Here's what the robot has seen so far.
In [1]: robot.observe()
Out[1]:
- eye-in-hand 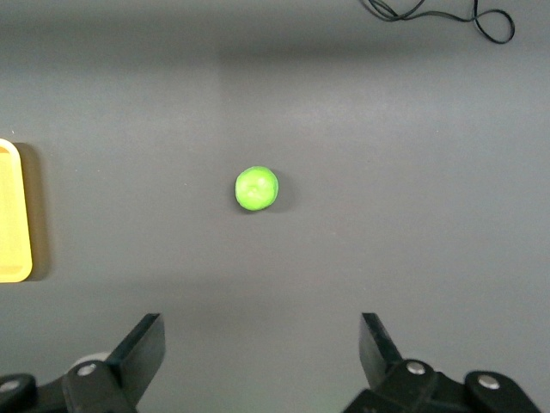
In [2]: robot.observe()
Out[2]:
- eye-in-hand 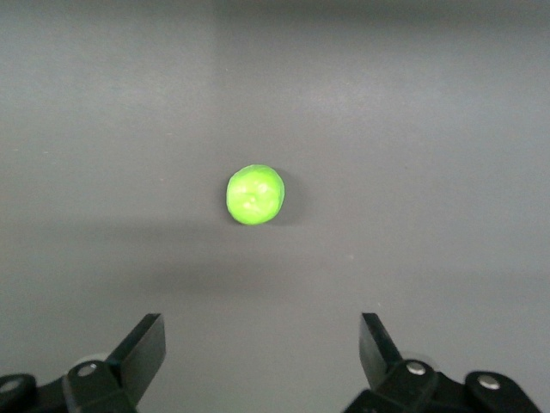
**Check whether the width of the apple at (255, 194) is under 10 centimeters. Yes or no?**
yes

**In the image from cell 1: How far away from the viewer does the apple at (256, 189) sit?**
It's roughly 54.7 centimeters from the lens.

